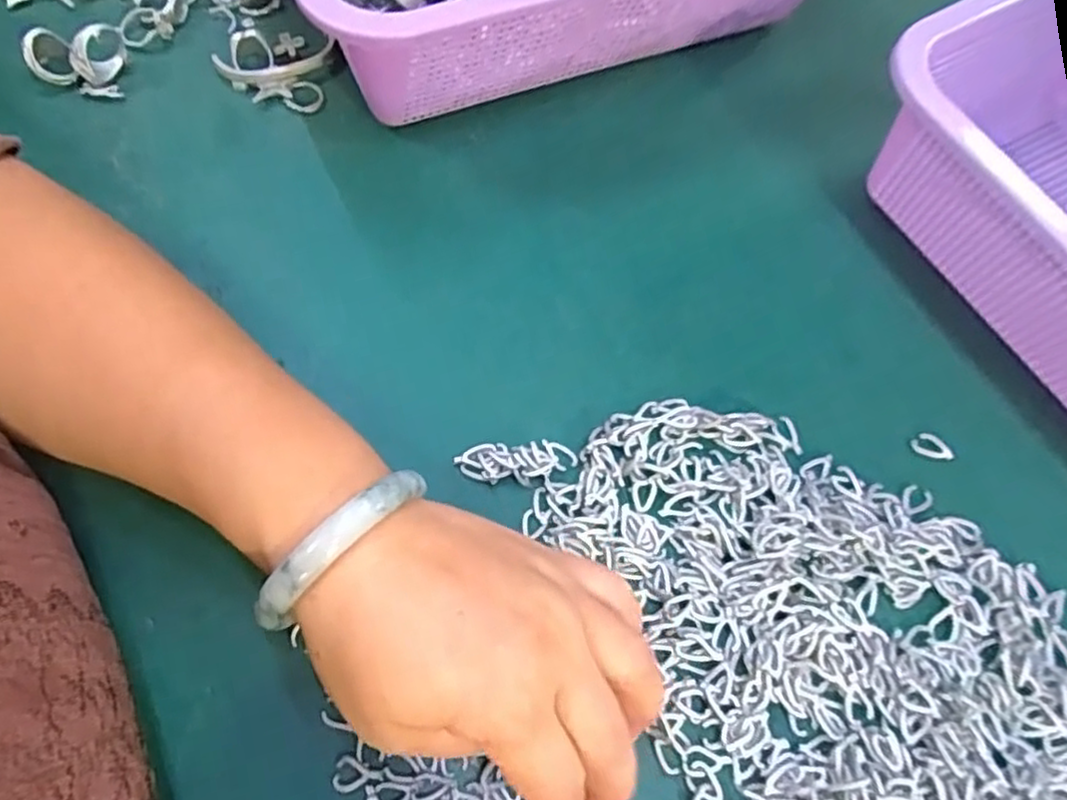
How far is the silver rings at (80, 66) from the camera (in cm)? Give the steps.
Endpoints: (22, 60), (128, 60)
Real size ~ 5.1 cm
Size in pixels = 128 - 22 = 106 px
Focal length ~ 690 px
Depth = focal length * real size / size in pixels = 690 * 5.1 / 106 = 33.2 cm
